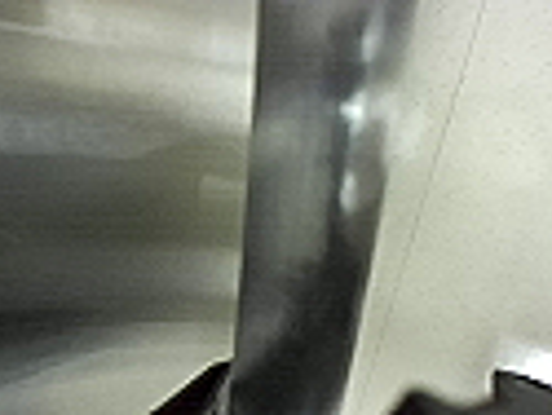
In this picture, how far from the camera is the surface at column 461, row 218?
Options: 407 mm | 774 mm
774 mm
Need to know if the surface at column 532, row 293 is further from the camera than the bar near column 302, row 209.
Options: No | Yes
Yes
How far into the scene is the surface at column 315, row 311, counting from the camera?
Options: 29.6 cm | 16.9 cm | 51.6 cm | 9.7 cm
9.7 cm
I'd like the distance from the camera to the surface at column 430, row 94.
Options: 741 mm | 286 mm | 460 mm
741 mm
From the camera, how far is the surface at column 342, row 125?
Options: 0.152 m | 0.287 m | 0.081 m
0.081 m
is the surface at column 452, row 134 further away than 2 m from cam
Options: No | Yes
No
